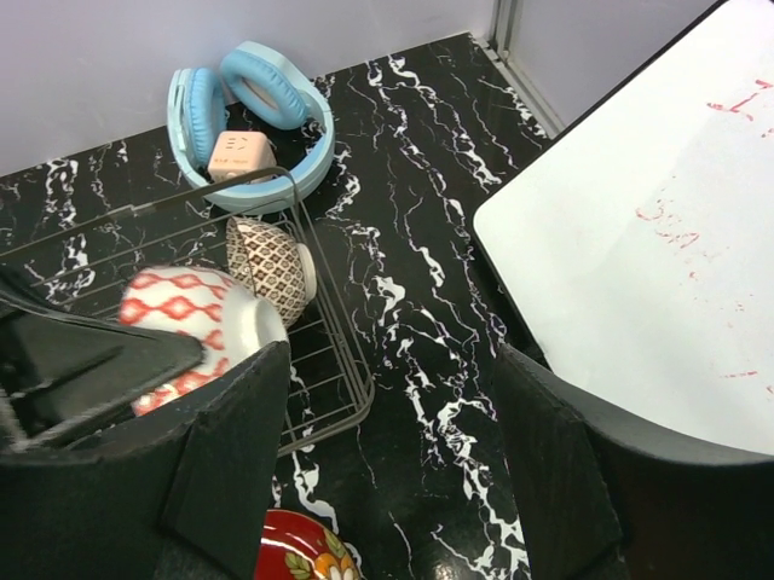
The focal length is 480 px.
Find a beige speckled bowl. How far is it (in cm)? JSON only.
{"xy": [269, 266], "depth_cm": 37.7}
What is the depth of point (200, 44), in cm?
56.2
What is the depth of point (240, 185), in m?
0.52
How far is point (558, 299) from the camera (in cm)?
43.1
